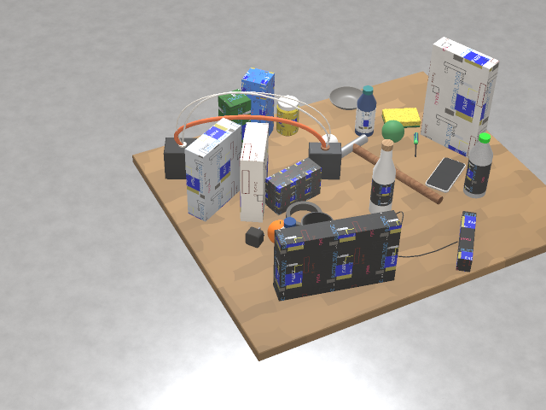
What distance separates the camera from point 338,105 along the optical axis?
3103 millimetres

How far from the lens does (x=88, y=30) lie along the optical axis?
15.921 ft

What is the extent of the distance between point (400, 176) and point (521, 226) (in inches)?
14.09

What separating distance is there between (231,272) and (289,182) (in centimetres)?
30.2

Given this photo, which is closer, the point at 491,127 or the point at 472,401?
the point at 472,401

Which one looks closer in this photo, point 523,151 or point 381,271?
point 381,271

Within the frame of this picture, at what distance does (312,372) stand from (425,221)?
827 millimetres

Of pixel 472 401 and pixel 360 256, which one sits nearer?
pixel 360 256

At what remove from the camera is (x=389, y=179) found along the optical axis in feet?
8.685

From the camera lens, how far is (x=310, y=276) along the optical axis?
2.464m

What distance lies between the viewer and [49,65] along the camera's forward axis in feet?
15.174

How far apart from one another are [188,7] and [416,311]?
87.22 inches

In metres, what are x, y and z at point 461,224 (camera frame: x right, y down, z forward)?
(0.497, 0.051, 2.679)

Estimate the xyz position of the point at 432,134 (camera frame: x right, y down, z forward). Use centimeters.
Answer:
(46.9, -20.6, 297.4)

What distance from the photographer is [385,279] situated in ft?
8.345

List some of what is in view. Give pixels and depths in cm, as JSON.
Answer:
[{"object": "bottle", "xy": [479, 167], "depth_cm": 272.5}, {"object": "plug", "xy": [254, 237], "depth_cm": 261.0}]

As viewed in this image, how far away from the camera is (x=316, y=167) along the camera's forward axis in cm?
273.7

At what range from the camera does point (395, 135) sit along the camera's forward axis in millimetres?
2932
